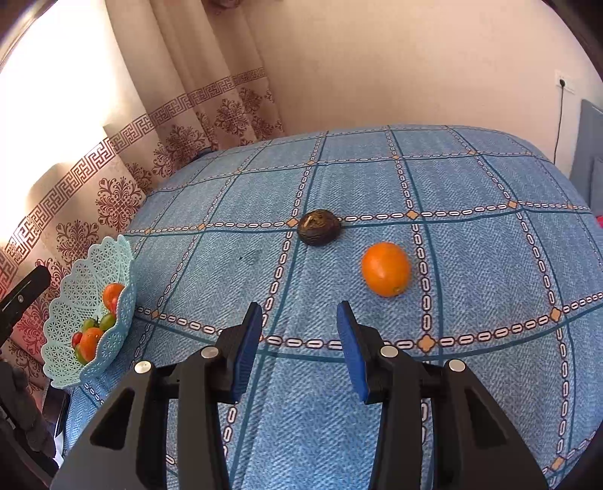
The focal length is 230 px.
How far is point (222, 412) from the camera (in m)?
0.132
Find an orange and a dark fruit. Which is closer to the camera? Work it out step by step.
Orange: at (386, 268), depth ≈ 15.3 cm
Dark fruit: at (319, 227), depth ≈ 20.9 cm
Comparison: 15.3 < 20.9
Answer: orange
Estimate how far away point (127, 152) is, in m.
0.410
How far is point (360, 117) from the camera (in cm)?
89.5
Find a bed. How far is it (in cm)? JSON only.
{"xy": [470, 181], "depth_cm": 21.4}
